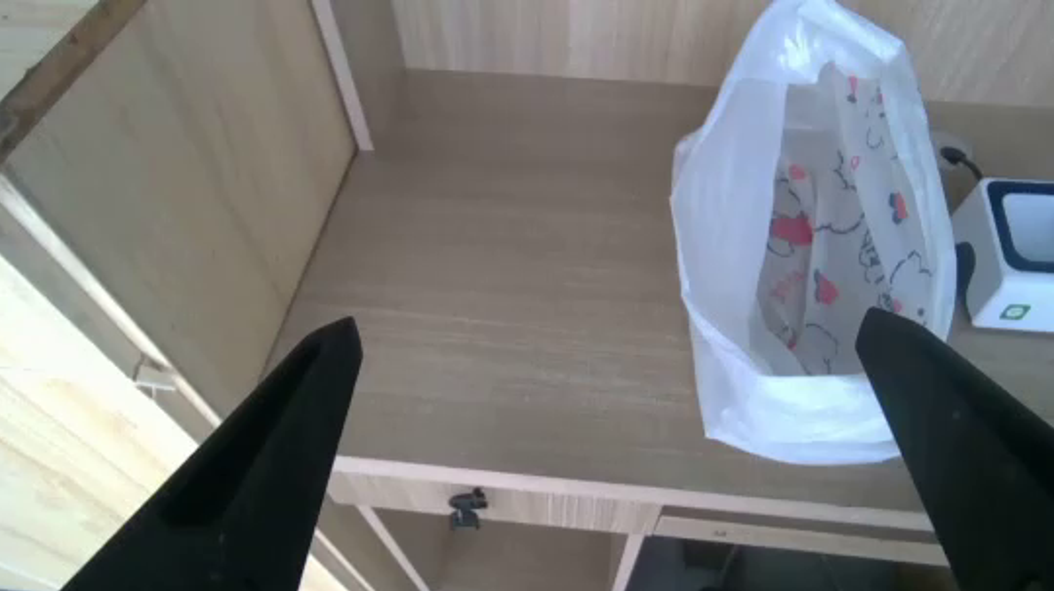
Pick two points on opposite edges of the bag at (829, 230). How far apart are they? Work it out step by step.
Actual span: about 16.6 cm
Edges: (678, 248), (948, 217)
Apparent span = sqrt((948 - 678)^2 + (248 - 217)^2) = 272 px
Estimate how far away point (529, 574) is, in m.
0.97
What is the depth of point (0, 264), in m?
0.28
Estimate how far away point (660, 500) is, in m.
0.45
